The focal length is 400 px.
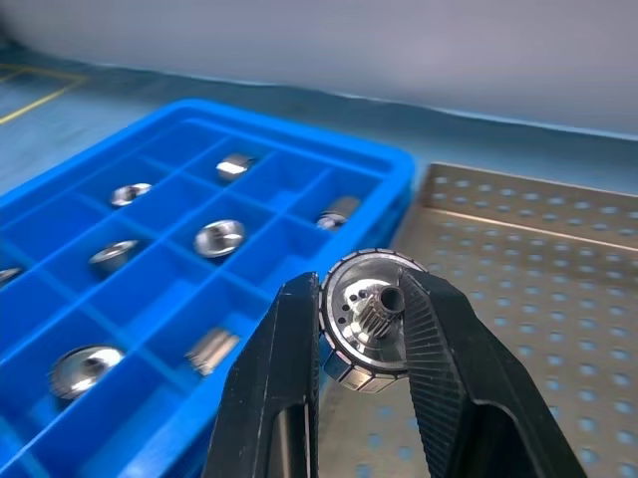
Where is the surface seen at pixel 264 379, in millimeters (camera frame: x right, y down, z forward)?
(-7, 23, 62)

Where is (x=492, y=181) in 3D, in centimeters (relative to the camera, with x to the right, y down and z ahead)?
(13.3, -4.1, 28.8)

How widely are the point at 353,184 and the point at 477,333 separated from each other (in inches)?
8.87

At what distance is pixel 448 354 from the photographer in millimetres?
67

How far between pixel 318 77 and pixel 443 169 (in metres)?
0.234

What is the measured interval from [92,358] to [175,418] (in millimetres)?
92

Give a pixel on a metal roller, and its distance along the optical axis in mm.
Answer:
(368, 319), 97 mm

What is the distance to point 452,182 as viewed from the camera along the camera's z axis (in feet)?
0.982

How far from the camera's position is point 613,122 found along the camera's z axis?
0.349 meters

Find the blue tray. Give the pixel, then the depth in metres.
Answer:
(190, 300), 0.219 metres

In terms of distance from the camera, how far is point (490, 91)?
1.234 ft

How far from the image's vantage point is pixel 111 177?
0.314m

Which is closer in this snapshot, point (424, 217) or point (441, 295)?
point (441, 295)

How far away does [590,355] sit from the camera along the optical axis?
0.726 ft

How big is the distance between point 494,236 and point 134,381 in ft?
0.849

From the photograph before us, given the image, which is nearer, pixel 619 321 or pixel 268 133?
pixel 619 321

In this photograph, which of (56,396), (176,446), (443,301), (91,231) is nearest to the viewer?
(443,301)

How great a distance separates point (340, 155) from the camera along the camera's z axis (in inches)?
11.42

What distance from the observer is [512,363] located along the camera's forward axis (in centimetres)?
6.5
